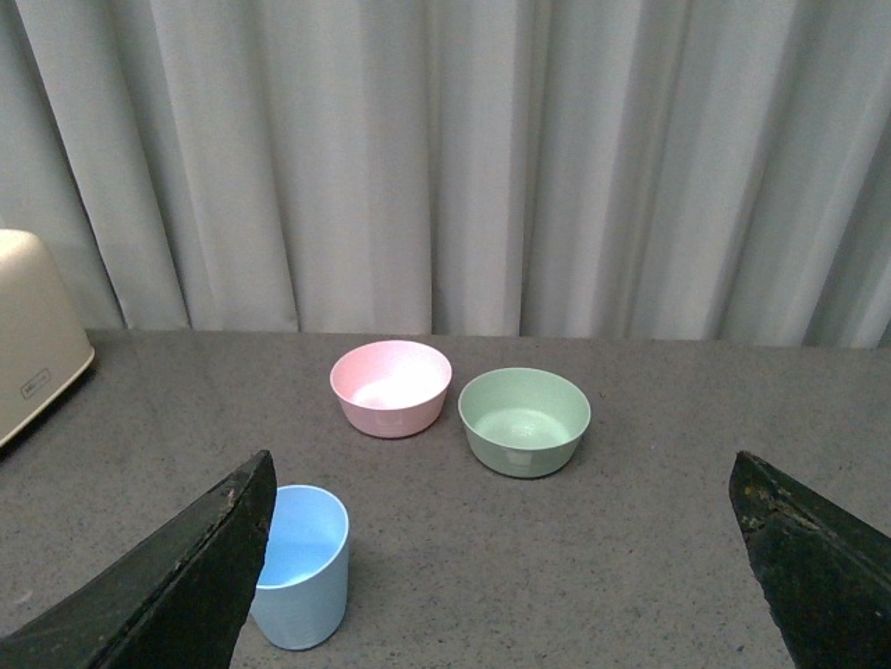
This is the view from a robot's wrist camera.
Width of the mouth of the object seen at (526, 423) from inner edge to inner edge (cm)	11.1 cm
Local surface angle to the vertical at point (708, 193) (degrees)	2 degrees
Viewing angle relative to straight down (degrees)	60 degrees
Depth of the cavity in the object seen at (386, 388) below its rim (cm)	4.3 cm
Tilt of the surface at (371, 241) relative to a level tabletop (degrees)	87 degrees
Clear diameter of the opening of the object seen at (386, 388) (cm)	11.1 cm
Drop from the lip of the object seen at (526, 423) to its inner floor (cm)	4.1 cm
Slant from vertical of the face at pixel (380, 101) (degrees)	2 degrees
